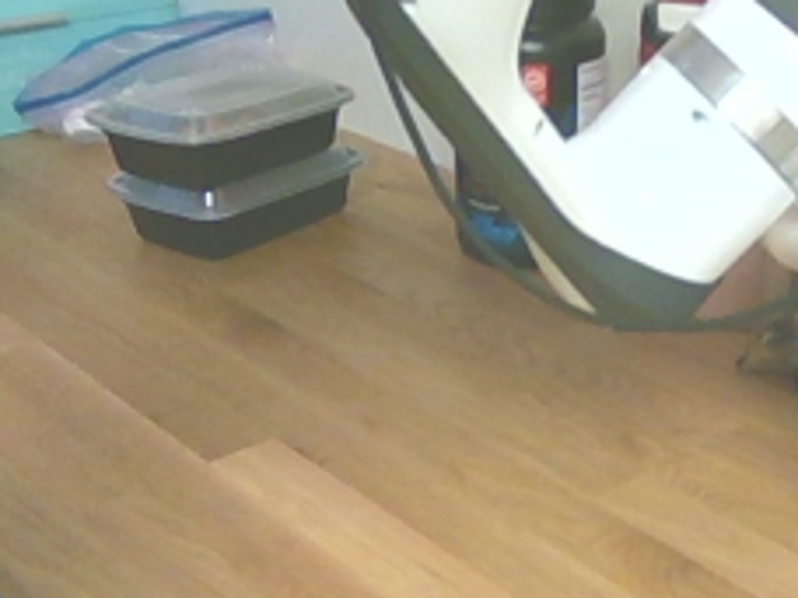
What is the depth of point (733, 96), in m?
0.598
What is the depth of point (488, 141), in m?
0.549
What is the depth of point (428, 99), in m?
0.528
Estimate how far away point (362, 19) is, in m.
0.505
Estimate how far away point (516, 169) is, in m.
0.565
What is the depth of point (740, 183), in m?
0.611
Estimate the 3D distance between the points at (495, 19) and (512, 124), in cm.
5.2
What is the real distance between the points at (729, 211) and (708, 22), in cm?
8.4
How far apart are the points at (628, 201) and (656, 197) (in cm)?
1.3
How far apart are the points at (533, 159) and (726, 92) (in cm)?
9.7
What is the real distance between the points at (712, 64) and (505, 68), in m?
0.114
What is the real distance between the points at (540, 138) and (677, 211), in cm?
8.0
